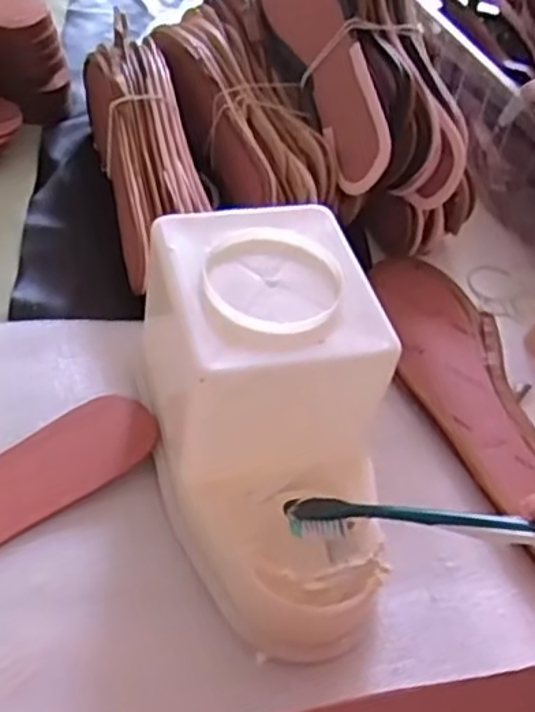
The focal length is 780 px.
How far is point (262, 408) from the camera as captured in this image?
0.348m

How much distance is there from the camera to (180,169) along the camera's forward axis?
0.522 metres

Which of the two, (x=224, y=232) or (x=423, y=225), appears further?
(x=423, y=225)

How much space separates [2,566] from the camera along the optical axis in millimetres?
374

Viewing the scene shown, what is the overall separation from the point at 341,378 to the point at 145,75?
0.321 metres

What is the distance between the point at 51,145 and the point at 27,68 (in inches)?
2.31

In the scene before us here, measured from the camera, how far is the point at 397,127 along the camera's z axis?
49.8 cm

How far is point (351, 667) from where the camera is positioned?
36.7 cm

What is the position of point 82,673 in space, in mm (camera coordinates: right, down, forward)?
(-81, 139, 342)

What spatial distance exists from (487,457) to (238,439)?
0.561ft

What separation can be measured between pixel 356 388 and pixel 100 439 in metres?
0.145

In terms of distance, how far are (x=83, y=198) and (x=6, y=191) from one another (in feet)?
0.193

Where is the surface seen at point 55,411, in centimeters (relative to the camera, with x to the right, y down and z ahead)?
(-12.0, 3.1, 43.8)

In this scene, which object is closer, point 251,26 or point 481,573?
point 481,573

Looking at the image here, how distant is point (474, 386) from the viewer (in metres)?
0.490

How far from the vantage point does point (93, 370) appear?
459 mm

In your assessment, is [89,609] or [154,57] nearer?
[89,609]

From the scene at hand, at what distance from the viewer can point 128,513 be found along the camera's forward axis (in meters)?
0.399

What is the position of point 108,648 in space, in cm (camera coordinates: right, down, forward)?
(-7.2, 13.1, 35.1)

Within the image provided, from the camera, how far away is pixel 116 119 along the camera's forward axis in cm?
53.8

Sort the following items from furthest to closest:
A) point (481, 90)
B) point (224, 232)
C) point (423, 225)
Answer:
point (481, 90)
point (423, 225)
point (224, 232)

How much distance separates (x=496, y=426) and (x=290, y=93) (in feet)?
0.960

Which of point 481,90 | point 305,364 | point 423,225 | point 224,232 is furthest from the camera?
point 481,90
